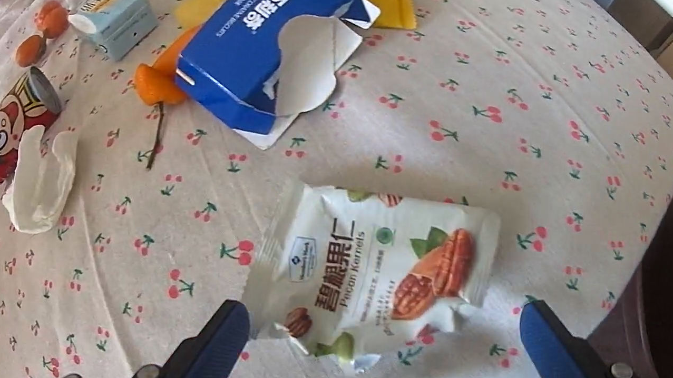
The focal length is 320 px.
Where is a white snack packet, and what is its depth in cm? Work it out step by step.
Location: (351, 272)
Opposite edges: (351, 367), (384, 193)
Span in the image = √((384 − 351)² + (367 − 193)²) = 177 px
Real span ≈ 7.4 cm
Depth = focal length × real span / span in the image = 320 × 7.4 / 177 = 13.4 cm
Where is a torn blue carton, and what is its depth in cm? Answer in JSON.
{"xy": [228, 65], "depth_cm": 13.2}
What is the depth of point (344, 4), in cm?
14.7
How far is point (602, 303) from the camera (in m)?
0.136
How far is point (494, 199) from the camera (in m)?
0.149
